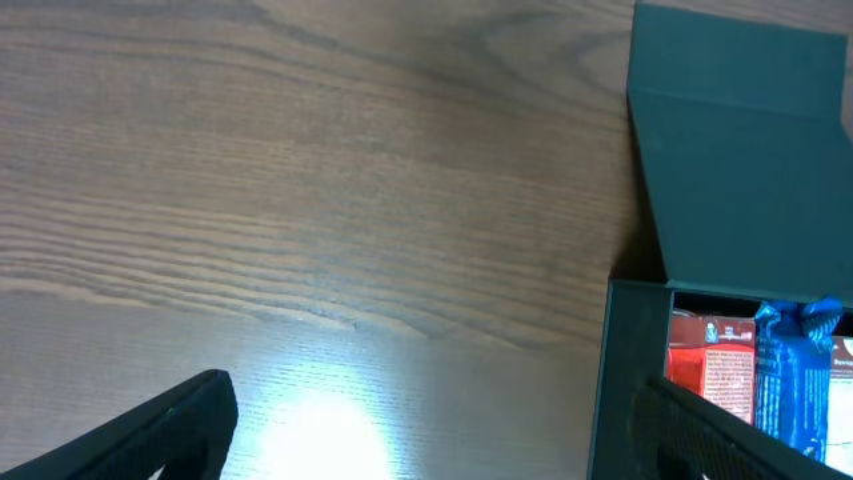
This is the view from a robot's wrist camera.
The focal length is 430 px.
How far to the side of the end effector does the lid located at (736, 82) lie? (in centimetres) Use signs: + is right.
+27.1
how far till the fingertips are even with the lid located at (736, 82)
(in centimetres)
33.2
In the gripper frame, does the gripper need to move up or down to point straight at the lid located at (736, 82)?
up
